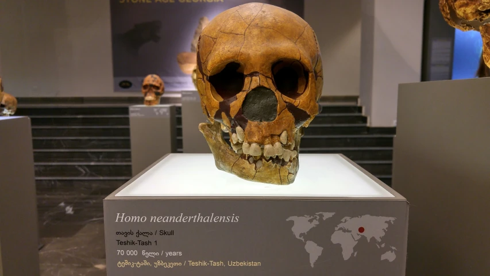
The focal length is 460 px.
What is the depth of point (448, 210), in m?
0.575
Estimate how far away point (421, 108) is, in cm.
62.5
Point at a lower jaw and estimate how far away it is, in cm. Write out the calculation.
Pixel: (244, 161)
Edges: (199, 129), (293, 180)
Apparent size = √((293 − 199)² + (180 − 129)²) = 107 px
Physical size ≈ 12.9 cm
Distance = focal length × physical size ÷ apparent size = 460 × 12.9 ÷ 107 = 55.5 cm
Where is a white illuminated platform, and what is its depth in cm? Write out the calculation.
Pixel: (232, 186)
Edges: (117, 192), (393, 195)
Apparent size = √((393 − 117)² + (195 − 192)²) = 276 px
Physical size ≈ 32.9 cm
Distance = focal length × physical size ÷ apparent size = 460 × 32.9 ÷ 276 = 54.8 cm
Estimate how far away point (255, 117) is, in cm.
52.7
